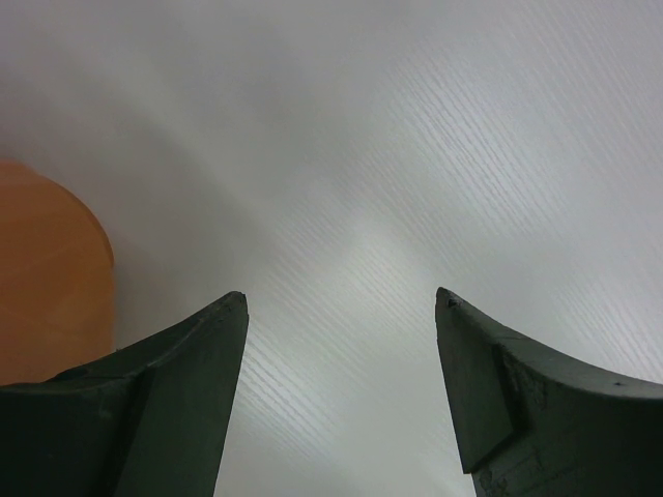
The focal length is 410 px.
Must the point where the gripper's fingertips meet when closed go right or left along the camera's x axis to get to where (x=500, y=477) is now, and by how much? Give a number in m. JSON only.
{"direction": "right", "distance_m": 0.035}

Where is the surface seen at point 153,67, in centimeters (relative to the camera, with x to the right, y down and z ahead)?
(-9.6, -9.5, 21.0)

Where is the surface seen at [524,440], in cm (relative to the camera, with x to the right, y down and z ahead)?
(3.5, 3.6, 7.5)

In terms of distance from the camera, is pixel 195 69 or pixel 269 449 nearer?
pixel 195 69

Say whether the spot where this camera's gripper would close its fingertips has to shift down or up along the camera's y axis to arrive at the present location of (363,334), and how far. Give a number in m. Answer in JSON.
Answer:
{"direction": "down", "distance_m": 0.036}

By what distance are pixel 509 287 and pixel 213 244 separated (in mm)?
191

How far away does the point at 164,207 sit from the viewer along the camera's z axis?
22.7 centimetres

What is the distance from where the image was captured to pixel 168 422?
83 mm

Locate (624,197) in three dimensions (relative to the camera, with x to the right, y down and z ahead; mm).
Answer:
(189, -34, 263)

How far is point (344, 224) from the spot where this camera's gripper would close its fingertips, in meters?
0.100

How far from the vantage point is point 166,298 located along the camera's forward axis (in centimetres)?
24.0

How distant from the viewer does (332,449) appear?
0.279 meters

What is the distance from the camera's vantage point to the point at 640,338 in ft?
0.956

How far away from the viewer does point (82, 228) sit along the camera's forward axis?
0.610 ft

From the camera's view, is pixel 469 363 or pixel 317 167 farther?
pixel 317 167

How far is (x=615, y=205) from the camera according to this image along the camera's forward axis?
0.264 meters

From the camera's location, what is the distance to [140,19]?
20.4 centimetres

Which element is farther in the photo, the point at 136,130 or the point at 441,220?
the point at 441,220

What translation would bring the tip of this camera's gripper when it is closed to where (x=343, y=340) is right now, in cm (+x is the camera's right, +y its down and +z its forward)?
(0.3, 3.9, 11.2)

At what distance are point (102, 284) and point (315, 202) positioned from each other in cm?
11.8

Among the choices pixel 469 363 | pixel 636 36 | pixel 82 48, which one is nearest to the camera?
pixel 469 363

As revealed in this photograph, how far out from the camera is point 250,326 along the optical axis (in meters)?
0.250

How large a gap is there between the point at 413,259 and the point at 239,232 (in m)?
0.108

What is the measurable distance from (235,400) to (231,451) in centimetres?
3.9

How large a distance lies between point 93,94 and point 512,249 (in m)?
0.259

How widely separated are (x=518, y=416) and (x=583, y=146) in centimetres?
23.2

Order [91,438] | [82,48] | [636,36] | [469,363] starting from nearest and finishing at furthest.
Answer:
[91,438] → [469,363] → [82,48] → [636,36]
